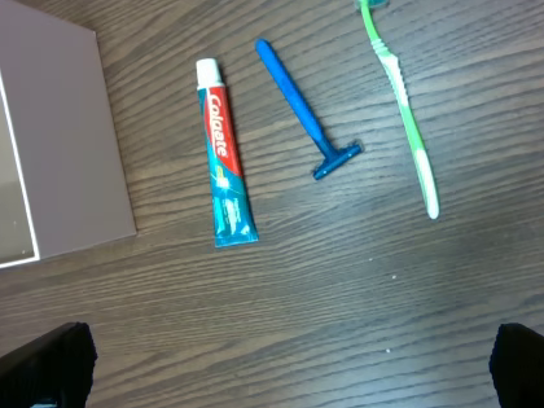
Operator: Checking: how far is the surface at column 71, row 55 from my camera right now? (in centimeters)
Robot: 34.6 cm
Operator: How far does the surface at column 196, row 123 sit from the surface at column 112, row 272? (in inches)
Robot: 6.4 in
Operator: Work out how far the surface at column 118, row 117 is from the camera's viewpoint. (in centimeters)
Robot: 37.8 cm
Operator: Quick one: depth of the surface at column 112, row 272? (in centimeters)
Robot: 39.6 cm
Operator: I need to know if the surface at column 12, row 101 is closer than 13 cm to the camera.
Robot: No
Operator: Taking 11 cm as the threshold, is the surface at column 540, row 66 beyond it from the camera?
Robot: Yes
